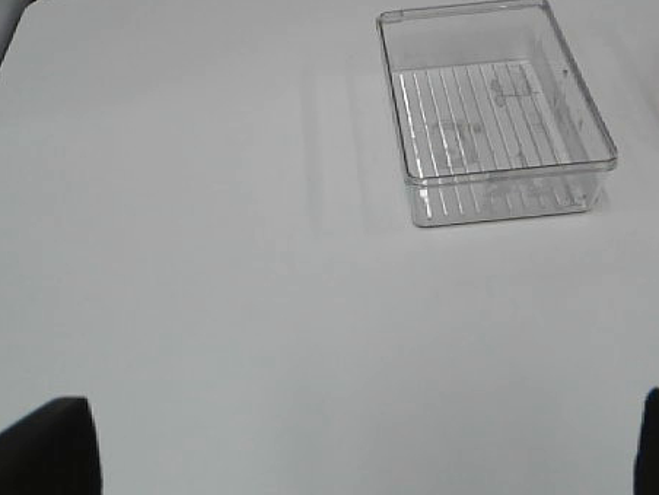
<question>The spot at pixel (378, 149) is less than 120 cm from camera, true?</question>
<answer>Yep.</answer>
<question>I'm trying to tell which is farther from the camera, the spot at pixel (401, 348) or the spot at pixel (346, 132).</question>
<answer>The spot at pixel (346, 132).</answer>
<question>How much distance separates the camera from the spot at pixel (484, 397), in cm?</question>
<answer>39 cm.</answer>
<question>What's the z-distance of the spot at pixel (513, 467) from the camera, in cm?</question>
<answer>37 cm.</answer>
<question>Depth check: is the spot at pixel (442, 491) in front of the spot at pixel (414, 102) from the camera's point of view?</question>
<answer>Yep.</answer>
